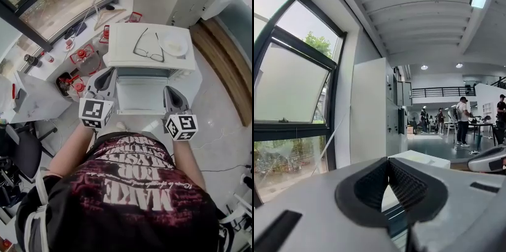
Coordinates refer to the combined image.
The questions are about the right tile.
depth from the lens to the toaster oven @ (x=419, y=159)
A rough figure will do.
Roughly 39 centimetres
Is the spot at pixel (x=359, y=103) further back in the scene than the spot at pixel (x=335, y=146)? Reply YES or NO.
NO
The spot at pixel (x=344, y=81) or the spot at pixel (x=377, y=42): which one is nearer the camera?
The spot at pixel (x=344, y=81)
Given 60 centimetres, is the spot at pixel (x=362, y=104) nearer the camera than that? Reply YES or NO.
NO
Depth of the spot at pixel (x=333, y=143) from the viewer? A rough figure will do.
Roughly 110 centimetres
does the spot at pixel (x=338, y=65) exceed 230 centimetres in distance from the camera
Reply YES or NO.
NO
